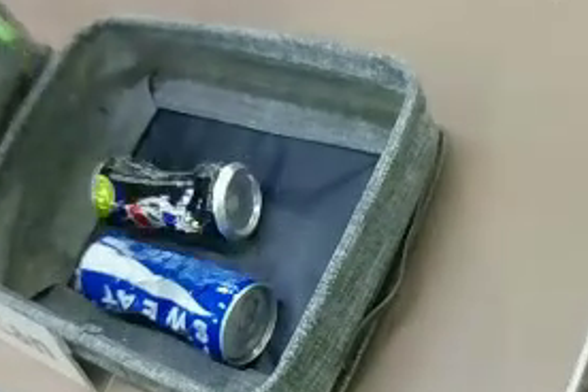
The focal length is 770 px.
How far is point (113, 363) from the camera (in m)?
0.44
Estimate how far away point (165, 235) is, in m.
0.52
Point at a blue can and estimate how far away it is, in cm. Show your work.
Pixel: (224, 312)
Opposite edges: (162, 328), (194, 258)
Apparent span = sqrt((194 - 162)**2 + (328 - 258)**2) = 77 px
Real span ~ 4.8 cm
Depth = focal length * real span / apparent span = 770 * 4.8 / 77 = 48.0 cm
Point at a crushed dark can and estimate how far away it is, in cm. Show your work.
Pixel: (214, 197)
Opposite edges: (174, 231), (176, 171)
Apparent span = sqrt((176 - 174)**2 + (231 - 171)**2) = 60 px
Real span ~ 3.9 cm
Depth = focal length * real span / apparent span = 770 * 3.9 / 60 = 50.0 cm
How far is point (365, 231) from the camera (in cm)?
40.3
